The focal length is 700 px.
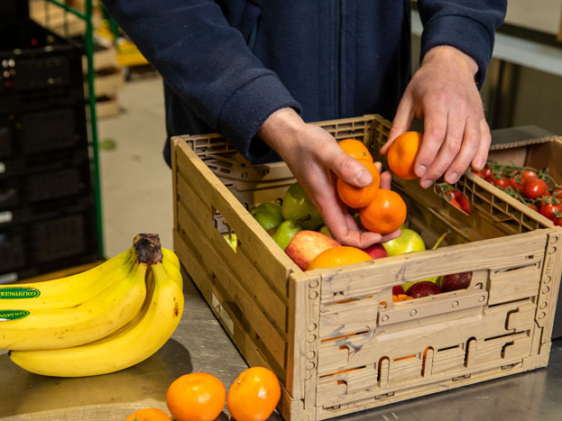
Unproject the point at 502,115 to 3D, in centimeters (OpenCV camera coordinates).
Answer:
(97, -42, 305)

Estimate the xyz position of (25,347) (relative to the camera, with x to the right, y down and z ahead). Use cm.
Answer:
(-41, 22, 111)

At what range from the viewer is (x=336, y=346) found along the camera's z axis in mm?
1014

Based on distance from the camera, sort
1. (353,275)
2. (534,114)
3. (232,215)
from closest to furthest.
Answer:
(353,275) < (232,215) < (534,114)

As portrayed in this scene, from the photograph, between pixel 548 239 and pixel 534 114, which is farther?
pixel 534 114

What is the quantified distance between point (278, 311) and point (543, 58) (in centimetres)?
246

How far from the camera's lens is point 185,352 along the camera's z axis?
4.10 ft

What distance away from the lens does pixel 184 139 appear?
145 cm

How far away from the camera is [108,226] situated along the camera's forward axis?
4.07 metres

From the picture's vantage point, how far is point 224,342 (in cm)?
128

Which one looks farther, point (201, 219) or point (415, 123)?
point (415, 123)

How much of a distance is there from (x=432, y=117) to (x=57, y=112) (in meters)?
2.16

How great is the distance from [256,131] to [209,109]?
137 mm

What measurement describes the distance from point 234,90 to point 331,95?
1.52 ft

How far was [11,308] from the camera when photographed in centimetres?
113

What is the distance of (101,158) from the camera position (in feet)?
16.0

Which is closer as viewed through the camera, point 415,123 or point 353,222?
point 353,222

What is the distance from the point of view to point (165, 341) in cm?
116

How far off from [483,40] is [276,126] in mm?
605

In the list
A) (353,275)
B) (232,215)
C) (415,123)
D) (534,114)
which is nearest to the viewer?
(353,275)

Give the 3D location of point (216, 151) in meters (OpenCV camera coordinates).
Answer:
(-0.14, -0.13, 1.49)

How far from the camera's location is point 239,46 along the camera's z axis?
1446 mm

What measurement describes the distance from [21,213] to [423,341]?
247cm
